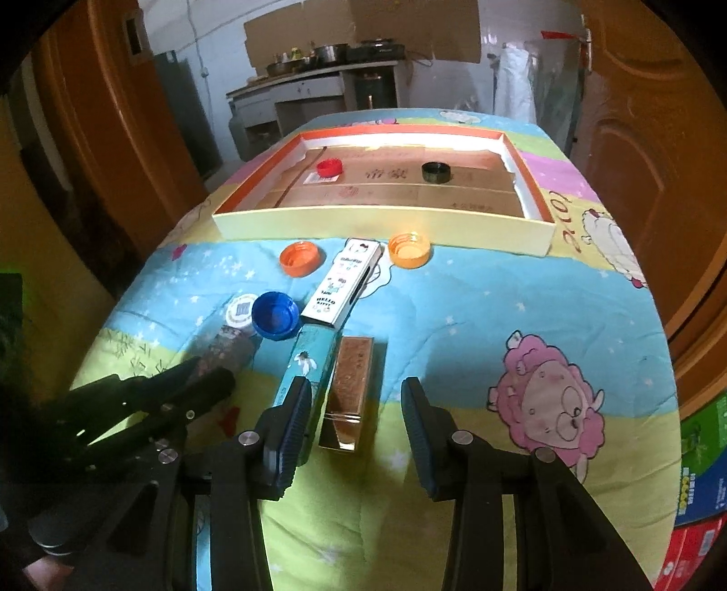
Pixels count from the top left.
the depth move for the blue cap located at (276, 314) to reach the red cap located at (331, 167), relative to the camera, is farther
Sliding the red cap located at (331, 167) over to the blue cap located at (276, 314) would move it in the image in this vertical direction: down.
